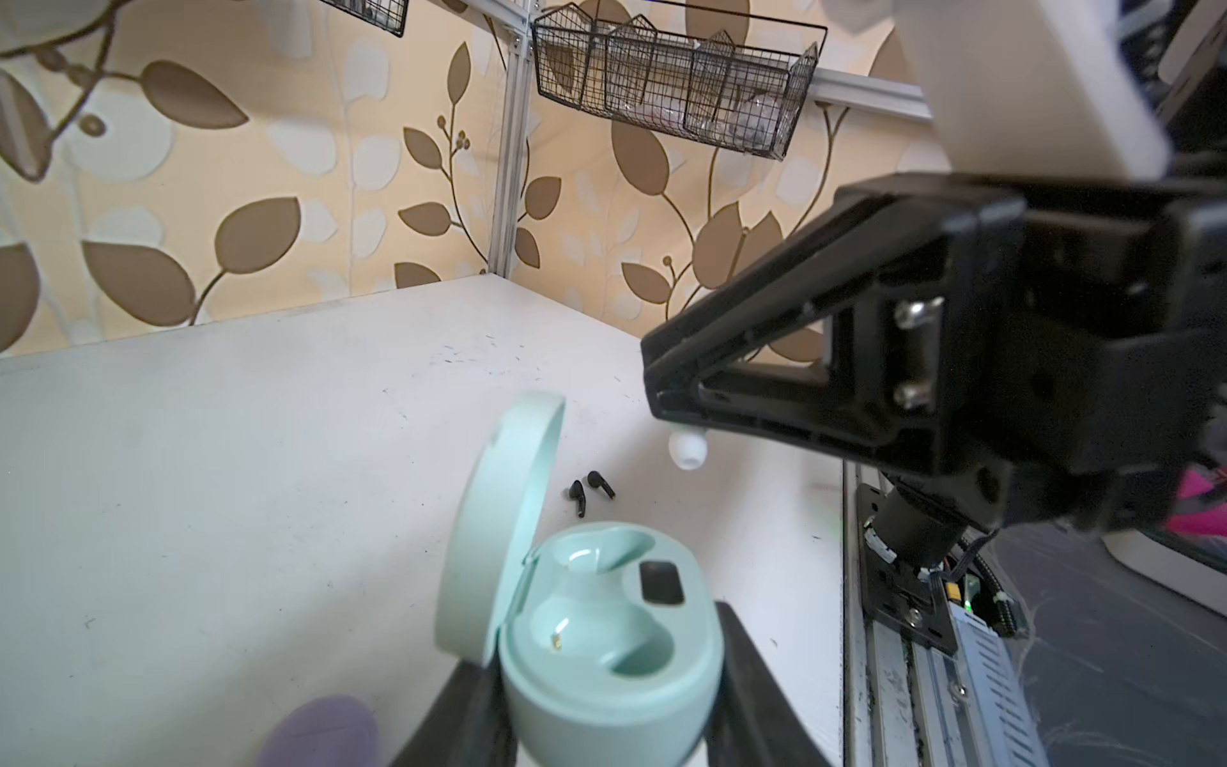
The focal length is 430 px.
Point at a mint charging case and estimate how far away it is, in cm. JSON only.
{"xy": [594, 611], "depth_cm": 7.7}
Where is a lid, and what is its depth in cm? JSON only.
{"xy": [479, 613], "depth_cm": 6.4}
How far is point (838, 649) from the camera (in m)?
0.327
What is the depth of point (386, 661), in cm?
24.5
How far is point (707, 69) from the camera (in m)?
0.608
